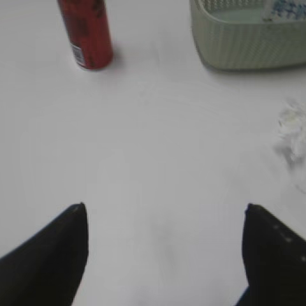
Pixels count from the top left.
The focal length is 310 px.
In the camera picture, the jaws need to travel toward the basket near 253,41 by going up.
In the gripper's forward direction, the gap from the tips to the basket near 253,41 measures 13 in.
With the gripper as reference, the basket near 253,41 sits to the right.
